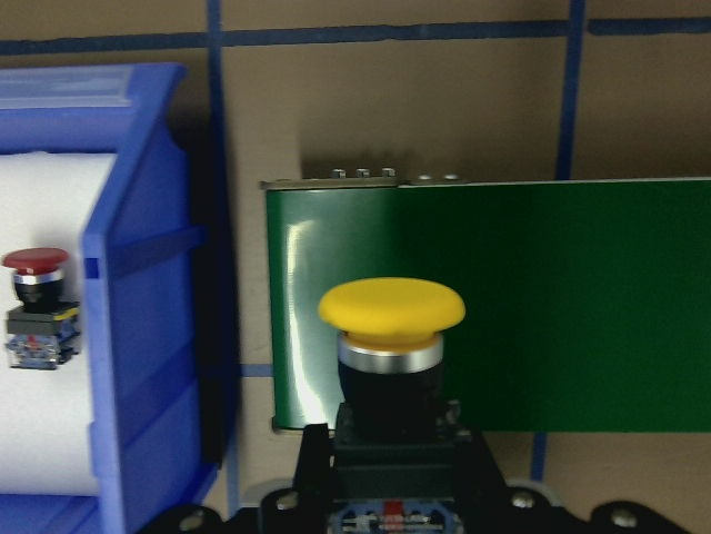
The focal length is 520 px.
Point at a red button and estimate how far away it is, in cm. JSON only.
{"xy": [30, 260], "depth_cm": 32.5}
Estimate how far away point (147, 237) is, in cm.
29.4
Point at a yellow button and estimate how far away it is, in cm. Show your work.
Location: (381, 312)
Edge pixels: (321, 316), (463, 307)
Size in pixels = √((463 - 321)² + (316 - 307)²) = 142 px
Actual size ≈ 4.1 cm
Distance from the camera = focal length · actual size / size in pixels = 520 · 4.1 / 142 = 15.0 cm
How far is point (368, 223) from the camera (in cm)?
29.9
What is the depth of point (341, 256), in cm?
30.4
